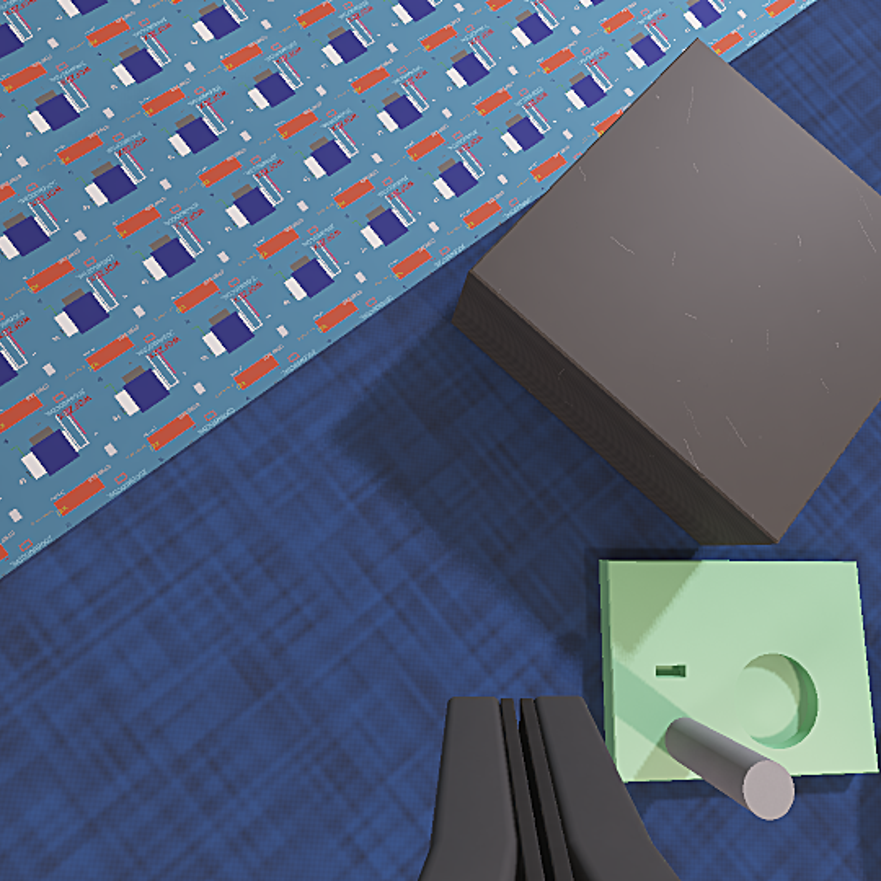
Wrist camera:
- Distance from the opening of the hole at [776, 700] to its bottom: 0.2 inches
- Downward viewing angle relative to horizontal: 78°
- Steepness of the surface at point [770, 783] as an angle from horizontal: 0°
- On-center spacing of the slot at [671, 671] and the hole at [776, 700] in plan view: 1.7 inches
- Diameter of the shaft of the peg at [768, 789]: 0.6 inches
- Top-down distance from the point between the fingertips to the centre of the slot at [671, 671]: 3.8 inches
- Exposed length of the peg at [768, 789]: 2.0 inches
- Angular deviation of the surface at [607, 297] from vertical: 90°
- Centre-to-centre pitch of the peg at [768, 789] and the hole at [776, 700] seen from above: 1.6 inches
